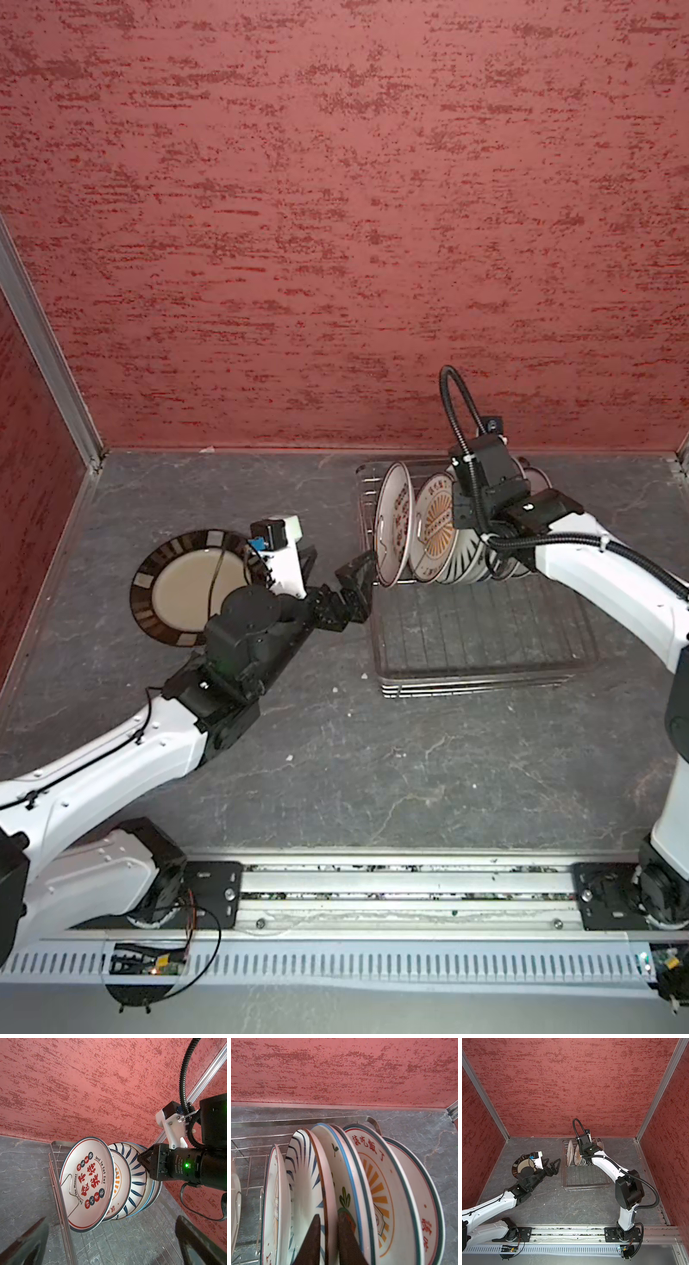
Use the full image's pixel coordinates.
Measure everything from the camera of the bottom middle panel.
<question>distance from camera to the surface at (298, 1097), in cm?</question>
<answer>around 37.0 cm</answer>
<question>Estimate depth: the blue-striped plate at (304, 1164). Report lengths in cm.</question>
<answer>around 14.6 cm</answer>
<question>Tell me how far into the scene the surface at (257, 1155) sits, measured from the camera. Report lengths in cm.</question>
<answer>around 28.7 cm</answer>
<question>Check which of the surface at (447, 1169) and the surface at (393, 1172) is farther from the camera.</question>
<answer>the surface at (447, 1169)</answer>
